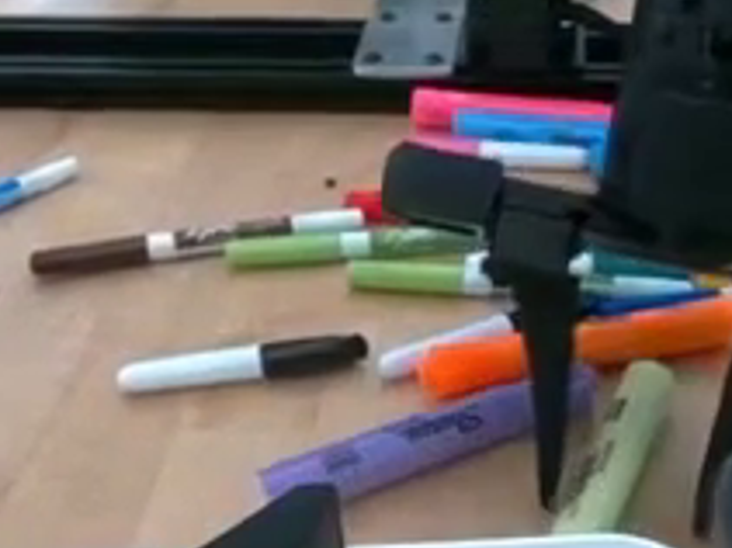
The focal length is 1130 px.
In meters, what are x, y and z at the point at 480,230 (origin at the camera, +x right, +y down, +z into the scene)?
(0.033, -0.012, 0.318)

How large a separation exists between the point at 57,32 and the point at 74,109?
0.060m

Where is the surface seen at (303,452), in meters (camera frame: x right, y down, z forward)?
(-0.020, 0.060, 0.379)

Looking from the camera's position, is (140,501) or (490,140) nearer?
(140,501)

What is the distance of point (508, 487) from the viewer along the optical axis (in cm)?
35.9

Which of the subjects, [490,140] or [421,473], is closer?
[421,473]

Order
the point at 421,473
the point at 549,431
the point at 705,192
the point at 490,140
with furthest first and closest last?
the point at 490,140 > the point at 421,473 > the point at 549,431 > the point at 705,192

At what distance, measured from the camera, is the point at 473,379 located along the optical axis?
392 millimetres

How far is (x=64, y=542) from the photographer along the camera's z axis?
0.357m

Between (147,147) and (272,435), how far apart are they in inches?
8.61

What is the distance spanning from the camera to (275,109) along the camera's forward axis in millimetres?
581

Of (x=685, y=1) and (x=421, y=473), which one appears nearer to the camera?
(x=685, y=1)

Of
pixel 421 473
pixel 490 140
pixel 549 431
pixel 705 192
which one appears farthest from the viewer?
pixel 490 140

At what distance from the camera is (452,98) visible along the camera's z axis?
1.792 feet

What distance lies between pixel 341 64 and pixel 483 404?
10.42 inches

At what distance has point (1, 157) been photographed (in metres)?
0.563

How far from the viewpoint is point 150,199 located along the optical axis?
20.49 inches

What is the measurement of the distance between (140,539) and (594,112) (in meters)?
0.293

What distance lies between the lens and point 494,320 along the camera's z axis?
1.377 feet

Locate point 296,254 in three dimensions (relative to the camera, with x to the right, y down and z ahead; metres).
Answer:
(-0.027, -0.007, 0.468)

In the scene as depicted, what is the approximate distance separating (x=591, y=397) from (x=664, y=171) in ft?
0.455

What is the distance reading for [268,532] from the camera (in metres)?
0.094

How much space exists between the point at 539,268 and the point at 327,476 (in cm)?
10.2
